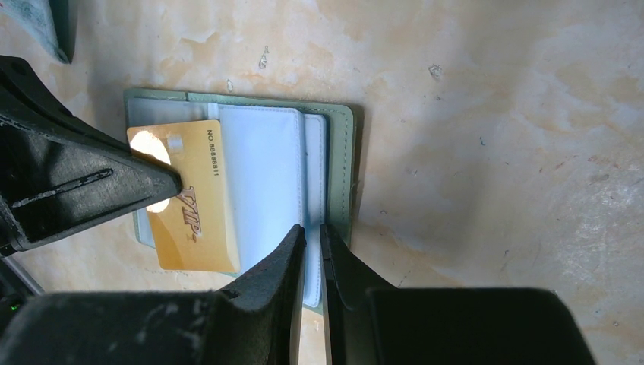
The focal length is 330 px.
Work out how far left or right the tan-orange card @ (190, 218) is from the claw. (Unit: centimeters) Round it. Left 7 centimeters
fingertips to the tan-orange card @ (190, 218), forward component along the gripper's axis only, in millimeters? 26 millimeters
